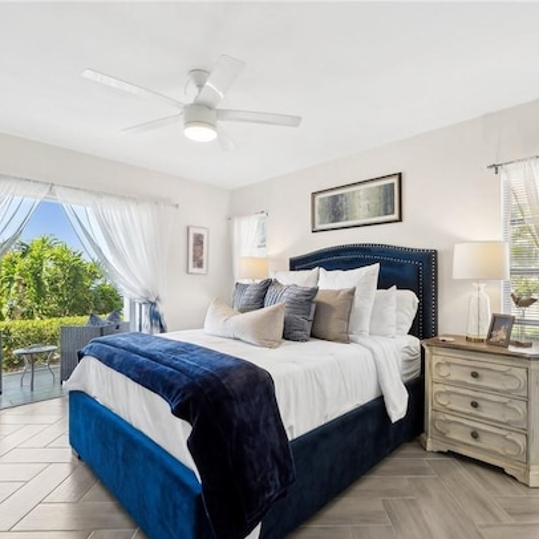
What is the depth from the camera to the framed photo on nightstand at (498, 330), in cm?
232.6
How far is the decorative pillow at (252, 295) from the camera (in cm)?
287.7
